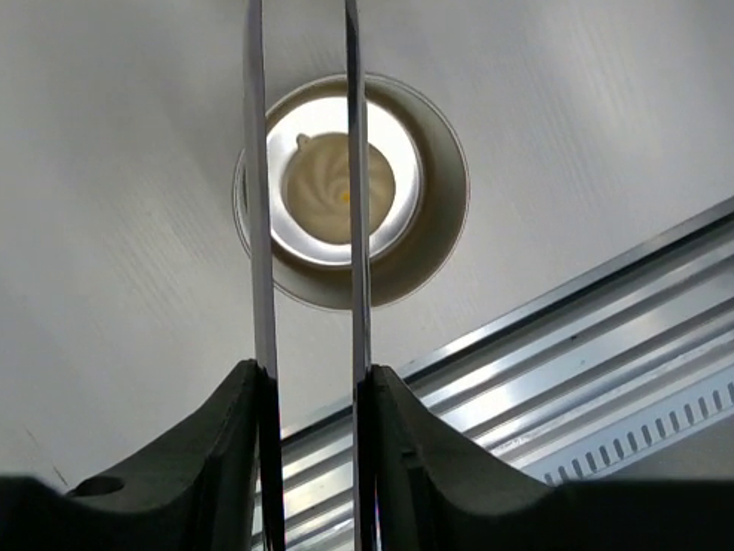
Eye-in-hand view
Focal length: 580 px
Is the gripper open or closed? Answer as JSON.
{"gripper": "open"}
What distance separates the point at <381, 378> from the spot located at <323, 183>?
Estimated: 7.6 inches.
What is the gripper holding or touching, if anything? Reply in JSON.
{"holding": null, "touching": null}
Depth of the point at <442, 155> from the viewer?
Around 12.2 inches.
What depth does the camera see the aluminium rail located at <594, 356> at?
About 15.9 inches from the camera.
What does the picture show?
A two-fingered gripper is above a round metal bowl-like container with a pale swirled item inside, on a light surface beside ridged metal rails.
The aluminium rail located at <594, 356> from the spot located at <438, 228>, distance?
Around 6.6 inches.
